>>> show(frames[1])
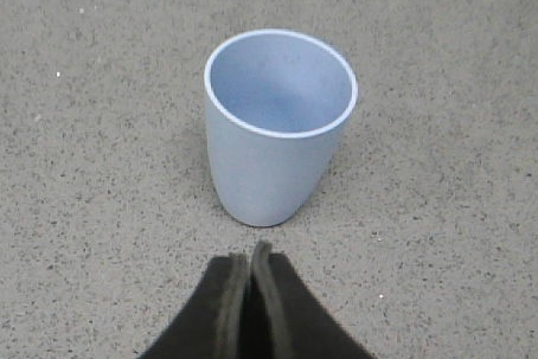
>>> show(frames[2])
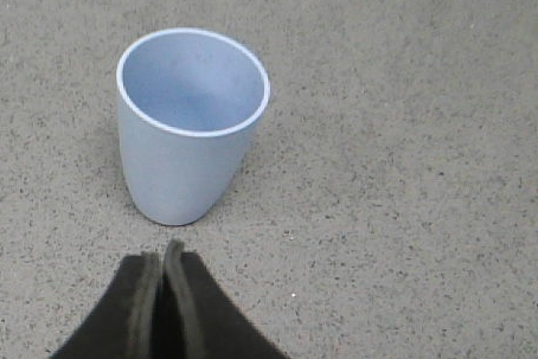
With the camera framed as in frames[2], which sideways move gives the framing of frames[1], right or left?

left

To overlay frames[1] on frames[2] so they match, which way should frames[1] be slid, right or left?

left

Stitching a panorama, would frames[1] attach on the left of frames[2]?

yes

